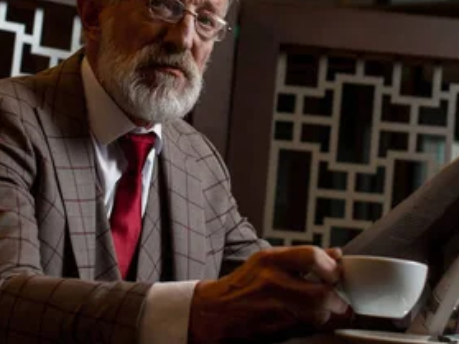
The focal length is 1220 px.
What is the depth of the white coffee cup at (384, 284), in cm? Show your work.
Edge pixels: (340, 288), (424, 287)
Physical size ≈ 8.0 cm
Size in pixels = √((424 - 340)² + (288 - 287)²) = 84 px
Depth = focal length · physical size / size in pixels = 1220 · 8.0 / 84 = 116.2 cm
